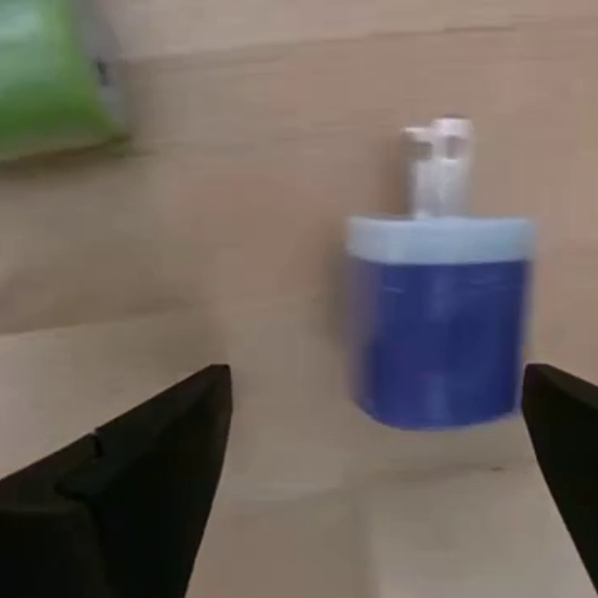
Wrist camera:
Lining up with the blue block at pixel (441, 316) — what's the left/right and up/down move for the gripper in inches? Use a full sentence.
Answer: For the TCP to aim directly at the blue block at pixel (441, 316), the required in-plane correction is 0.2in right and 0.9in up.
